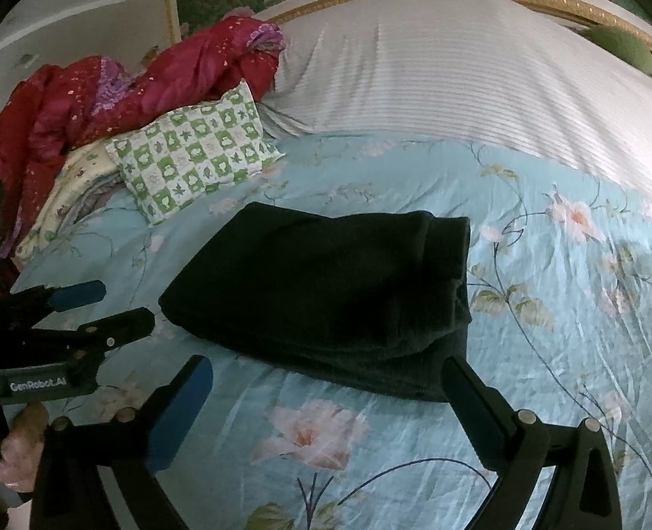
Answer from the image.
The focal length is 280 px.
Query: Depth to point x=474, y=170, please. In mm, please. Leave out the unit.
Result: 369
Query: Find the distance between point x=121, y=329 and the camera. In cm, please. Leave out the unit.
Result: 11.7
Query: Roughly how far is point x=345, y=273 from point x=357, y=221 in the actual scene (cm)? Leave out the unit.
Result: 5.1
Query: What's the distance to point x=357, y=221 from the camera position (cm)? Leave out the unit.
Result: 21.0
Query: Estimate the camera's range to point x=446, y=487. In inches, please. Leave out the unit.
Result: 4.2
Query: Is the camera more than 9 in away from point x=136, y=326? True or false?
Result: False.
